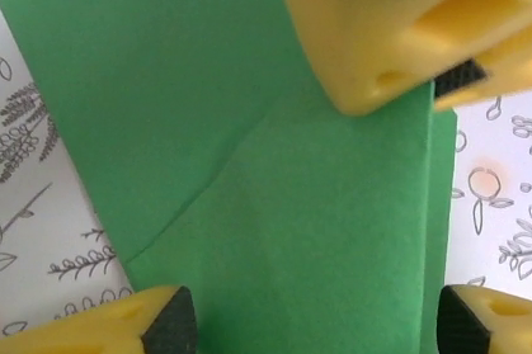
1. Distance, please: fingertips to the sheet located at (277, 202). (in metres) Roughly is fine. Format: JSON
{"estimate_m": 0.02}
